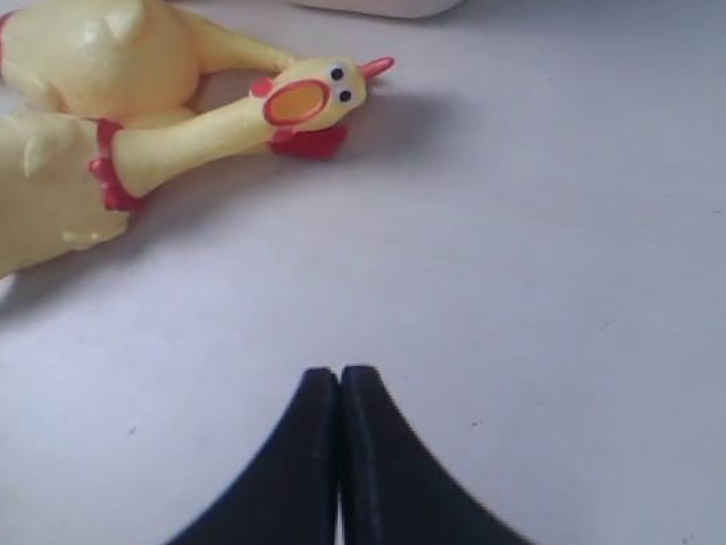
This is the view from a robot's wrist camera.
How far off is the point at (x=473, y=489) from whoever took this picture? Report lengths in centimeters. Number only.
30.7
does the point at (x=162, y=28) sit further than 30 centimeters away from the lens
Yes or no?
Yes.
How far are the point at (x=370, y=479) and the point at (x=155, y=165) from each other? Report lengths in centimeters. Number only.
30.5
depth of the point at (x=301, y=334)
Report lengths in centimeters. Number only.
34.8
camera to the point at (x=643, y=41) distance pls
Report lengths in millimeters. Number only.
357
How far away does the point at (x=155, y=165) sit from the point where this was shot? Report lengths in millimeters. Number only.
352
